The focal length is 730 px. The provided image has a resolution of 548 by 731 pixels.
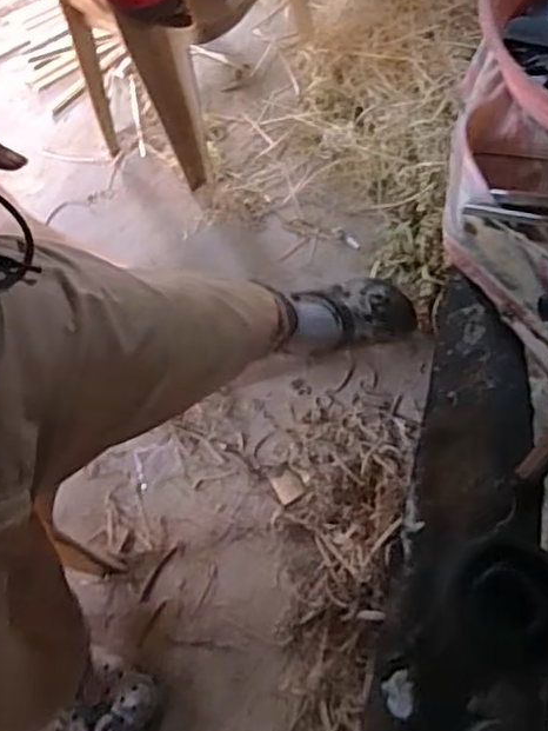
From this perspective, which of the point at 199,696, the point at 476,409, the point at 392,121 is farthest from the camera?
the point at 392,121

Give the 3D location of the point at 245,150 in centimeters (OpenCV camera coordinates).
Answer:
(-5.9, -46.0, 149.0)

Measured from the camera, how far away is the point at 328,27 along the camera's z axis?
1.41 metres

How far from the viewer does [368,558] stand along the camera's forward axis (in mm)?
1176

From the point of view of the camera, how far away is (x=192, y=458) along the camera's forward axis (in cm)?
130.6

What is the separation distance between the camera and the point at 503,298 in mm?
764

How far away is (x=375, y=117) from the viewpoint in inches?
53.92

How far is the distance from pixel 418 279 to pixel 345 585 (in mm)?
534

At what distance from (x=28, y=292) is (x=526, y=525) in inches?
19.13

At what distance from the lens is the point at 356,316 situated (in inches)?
46.93

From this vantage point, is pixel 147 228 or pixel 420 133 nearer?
pixel 420 133

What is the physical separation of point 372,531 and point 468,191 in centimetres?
59.4

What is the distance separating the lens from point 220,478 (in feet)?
4.24

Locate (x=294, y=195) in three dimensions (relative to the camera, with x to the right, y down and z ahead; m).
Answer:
(0.043, -0.348, 1.437)

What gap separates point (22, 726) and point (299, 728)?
52.3 cm

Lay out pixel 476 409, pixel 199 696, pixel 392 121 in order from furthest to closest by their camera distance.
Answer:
pixel 392 121 → pixel 199 696 → pixel 476 409

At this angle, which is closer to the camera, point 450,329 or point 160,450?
point 450,329

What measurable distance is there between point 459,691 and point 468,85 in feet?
2.22

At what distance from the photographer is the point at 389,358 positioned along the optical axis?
1296 mm

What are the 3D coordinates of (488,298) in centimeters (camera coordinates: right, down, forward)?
(23.1, -7.6, 77.1)

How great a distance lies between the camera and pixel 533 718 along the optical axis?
0.65 metres

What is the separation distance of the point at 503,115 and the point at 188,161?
0.75 metres

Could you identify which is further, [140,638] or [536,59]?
[140,638]
